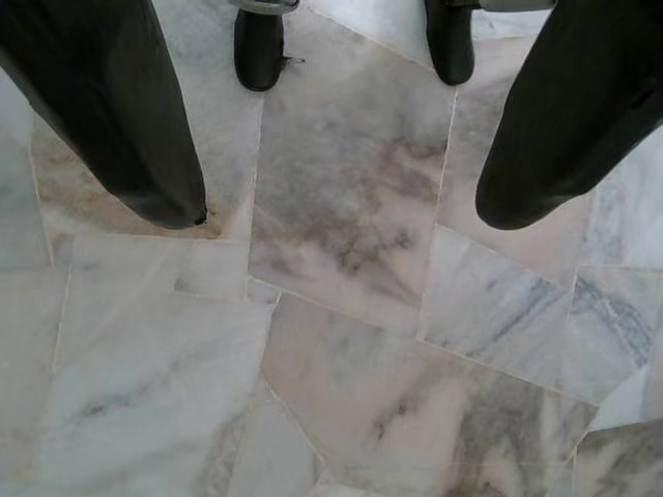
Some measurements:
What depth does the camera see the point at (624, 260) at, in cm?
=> About 83.3 centimetres.
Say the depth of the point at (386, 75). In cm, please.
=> Approximately 66.7 centimetres.
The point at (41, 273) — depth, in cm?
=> It's about 61.2 centimetres away.
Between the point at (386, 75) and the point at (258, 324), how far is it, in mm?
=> Looks like 462 millimetres.
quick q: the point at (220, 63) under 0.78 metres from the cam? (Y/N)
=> Y
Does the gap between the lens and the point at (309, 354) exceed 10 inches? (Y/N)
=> Y
